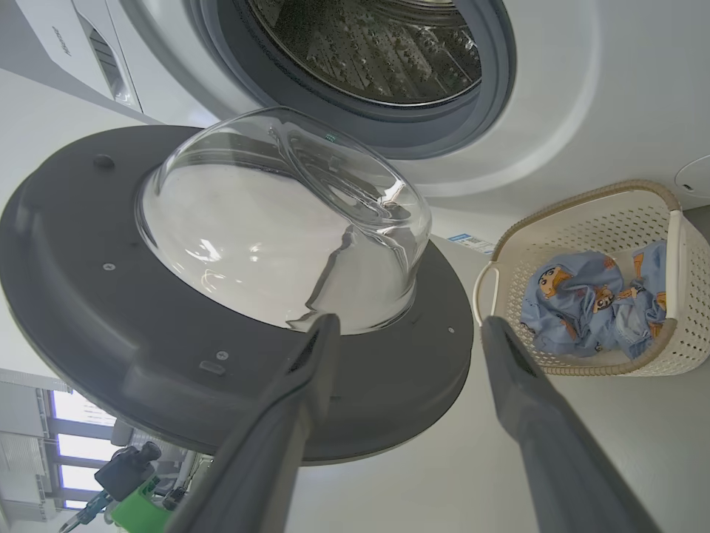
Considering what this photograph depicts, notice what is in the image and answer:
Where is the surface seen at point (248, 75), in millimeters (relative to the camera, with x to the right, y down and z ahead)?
(-124, -223, 437)

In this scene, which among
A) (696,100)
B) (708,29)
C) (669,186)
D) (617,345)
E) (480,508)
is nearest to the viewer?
(708,29)

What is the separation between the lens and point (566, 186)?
1.387 ft

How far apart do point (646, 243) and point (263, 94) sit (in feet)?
1.740

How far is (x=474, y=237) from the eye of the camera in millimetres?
688

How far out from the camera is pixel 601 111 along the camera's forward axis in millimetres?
292

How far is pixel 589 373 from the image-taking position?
35.6 centimetres

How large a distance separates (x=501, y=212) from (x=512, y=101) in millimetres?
233

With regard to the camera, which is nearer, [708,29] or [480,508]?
[708,29]

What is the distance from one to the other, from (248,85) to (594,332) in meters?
0.526

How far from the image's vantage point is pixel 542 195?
460 millimetres

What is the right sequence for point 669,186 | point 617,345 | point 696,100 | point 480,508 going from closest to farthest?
1. point 696,100
2. point 669,186
3. point 617,345
4. point 480,508

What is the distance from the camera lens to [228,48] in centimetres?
40.7

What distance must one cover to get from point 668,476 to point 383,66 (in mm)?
617

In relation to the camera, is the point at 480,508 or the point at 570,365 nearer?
the point at 570,365

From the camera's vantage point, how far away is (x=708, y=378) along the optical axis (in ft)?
1.107

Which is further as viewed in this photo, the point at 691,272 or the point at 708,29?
the point at 691,272

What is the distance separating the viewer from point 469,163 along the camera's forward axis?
46.7 cm

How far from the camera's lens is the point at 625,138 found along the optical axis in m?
0.313

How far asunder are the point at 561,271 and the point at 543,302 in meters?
0.047

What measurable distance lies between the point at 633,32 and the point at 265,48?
0.398 meters

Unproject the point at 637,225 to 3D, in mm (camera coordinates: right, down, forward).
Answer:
(355, -52, 413)

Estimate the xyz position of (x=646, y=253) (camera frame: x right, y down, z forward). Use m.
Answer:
(0.310, -0.014, 0.348)
